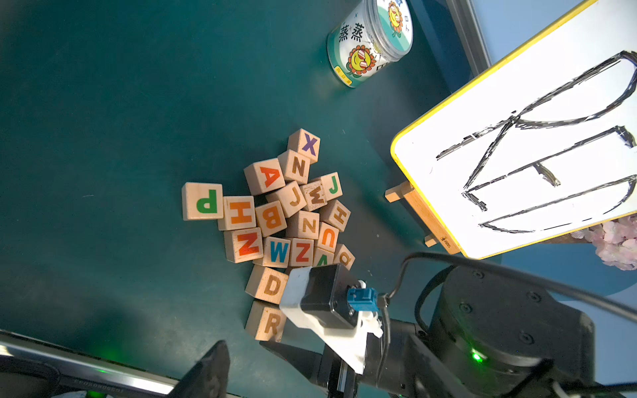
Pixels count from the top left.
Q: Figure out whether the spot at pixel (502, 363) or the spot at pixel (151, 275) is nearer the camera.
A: The spot at pixel (502, 363)
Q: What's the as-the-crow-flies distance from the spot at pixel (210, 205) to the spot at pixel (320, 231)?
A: ~4.9 inches
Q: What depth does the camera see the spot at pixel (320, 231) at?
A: ~10.5 inches
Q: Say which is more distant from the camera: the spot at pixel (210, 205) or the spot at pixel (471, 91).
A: The spot at pixel (471, 91)
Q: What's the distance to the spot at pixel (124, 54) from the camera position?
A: ~7.3 inches
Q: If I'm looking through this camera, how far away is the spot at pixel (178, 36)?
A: ~8.3 inches
